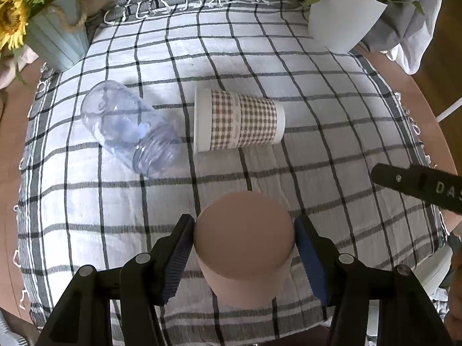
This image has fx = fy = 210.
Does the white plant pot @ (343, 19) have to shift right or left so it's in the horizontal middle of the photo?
left
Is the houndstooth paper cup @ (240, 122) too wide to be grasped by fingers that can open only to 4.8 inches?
no
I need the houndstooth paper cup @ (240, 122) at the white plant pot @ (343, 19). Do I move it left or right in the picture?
right
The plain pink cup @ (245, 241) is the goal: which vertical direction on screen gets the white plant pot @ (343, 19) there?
down
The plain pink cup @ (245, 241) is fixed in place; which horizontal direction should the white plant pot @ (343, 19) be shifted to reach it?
left
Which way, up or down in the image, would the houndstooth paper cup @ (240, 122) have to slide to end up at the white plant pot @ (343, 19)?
up
